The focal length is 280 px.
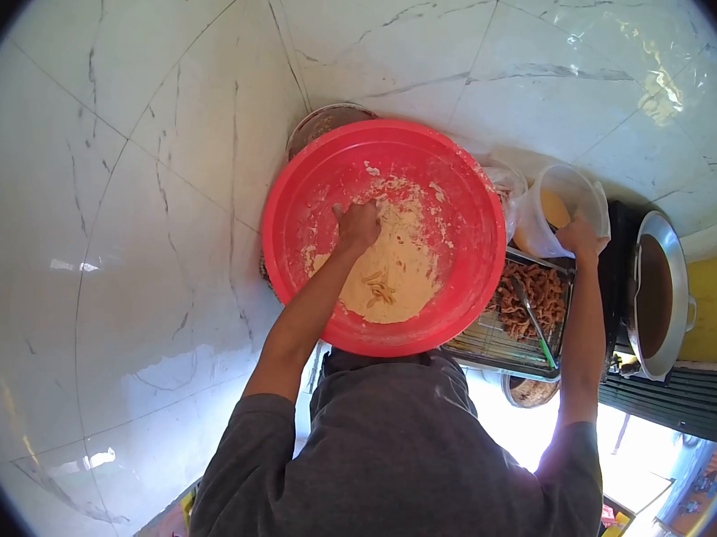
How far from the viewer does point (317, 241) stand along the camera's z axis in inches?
24.27

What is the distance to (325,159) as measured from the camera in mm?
519

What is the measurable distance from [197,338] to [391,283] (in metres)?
0.402

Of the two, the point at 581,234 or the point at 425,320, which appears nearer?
the point at 581,234

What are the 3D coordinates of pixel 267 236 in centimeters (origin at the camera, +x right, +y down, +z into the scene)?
(-16.2, -5.6, 46.9)

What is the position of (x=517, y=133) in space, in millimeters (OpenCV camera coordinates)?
(317, -268, 435)

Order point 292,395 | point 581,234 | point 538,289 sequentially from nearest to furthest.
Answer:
point 292,395 → point 581,234 → point 538,289

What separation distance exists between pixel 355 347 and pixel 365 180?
377 millimetres

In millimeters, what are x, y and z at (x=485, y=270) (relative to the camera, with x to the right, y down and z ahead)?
(233, 3, 470)

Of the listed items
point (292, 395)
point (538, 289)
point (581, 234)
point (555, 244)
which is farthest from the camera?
point (538, 289)

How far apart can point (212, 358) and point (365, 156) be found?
1.661ft

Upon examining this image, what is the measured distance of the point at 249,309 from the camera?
0.512 m

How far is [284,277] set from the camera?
48.0cm

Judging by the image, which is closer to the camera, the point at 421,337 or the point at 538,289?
the point at 421,337

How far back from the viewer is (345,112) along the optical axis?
50.5 cm

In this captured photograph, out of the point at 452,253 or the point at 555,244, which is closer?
the point at 555,244

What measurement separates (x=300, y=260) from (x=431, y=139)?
35.9 cm

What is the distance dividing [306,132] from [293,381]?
47.3cm

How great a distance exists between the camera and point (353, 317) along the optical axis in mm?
559

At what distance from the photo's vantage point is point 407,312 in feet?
1.858

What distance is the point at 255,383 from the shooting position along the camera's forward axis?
289mm

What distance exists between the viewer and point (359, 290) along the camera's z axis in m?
0.594

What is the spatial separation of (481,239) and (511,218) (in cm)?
10.8
